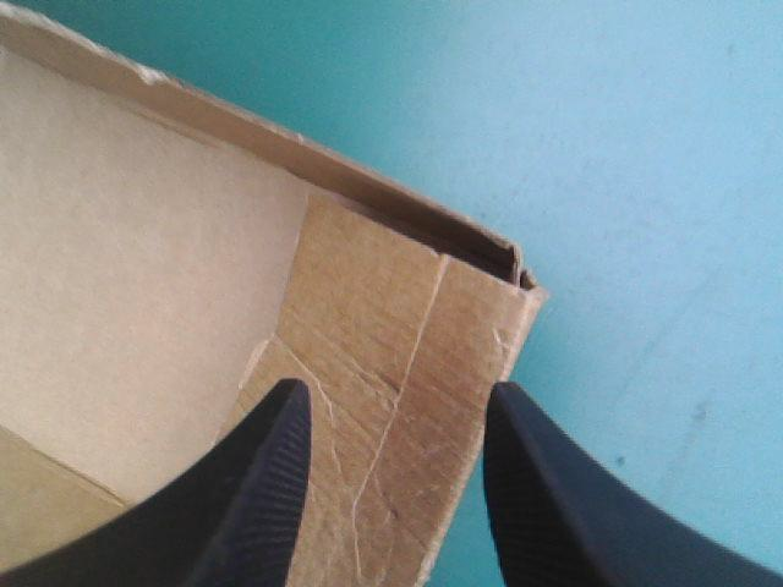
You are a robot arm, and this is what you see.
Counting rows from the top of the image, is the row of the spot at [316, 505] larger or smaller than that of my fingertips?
larger
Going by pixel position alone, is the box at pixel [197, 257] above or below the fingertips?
above
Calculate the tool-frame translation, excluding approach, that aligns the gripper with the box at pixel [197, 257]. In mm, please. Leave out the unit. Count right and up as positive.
(-95, -27)
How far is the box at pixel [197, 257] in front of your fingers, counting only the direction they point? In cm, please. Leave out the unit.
17.2
